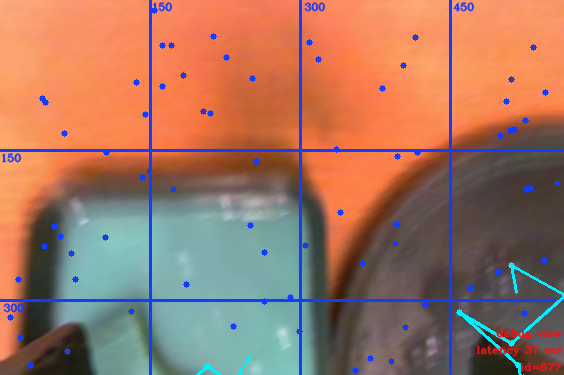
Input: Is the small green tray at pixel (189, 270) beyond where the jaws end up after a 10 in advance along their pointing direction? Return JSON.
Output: {"value": false}
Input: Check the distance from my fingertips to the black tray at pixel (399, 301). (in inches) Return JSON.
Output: {"value_in": 9.6}
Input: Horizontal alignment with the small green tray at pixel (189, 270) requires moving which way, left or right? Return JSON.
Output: {"value": "left"}
